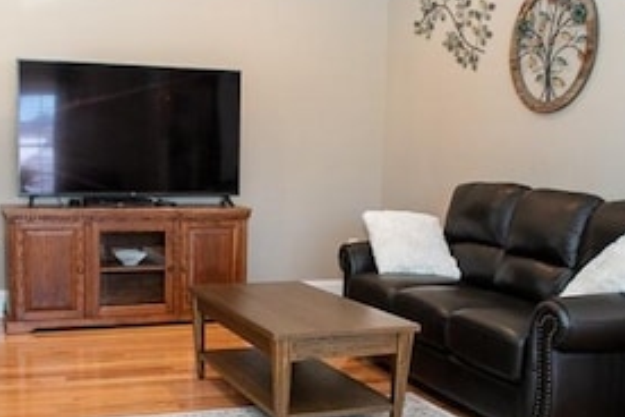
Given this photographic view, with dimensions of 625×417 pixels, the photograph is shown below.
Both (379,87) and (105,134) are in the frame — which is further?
(379,87)

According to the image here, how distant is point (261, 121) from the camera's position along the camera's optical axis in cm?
596

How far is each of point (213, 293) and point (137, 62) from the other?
7.86ft

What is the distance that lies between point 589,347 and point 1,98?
13.0ft

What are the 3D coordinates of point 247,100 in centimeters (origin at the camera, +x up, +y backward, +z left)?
(76, -591, 47)

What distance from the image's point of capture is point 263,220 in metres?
5.99

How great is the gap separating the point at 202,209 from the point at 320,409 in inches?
95.0

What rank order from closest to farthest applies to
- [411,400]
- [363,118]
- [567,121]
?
[411,400] < [567,121] < [363,118]

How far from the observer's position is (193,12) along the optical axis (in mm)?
5723

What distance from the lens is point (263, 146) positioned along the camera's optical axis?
597cm

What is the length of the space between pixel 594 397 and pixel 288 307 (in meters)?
1.25

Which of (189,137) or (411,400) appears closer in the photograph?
(411,400)

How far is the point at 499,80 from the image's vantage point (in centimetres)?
492

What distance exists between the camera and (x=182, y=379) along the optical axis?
13.0 feet

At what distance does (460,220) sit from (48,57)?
9.37 ft

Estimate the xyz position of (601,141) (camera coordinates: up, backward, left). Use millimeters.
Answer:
(323, -4139, -1426)

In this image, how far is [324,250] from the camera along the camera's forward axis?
6.20 metres

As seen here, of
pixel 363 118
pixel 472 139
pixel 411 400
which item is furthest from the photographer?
pixel 363 118

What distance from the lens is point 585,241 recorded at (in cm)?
373

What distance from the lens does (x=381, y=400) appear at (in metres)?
3.27

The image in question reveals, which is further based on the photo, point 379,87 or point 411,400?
point 379,87

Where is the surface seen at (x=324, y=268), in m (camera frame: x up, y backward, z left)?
(-0.46, -6.21, -0.09)

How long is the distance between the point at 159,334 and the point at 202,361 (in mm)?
1117
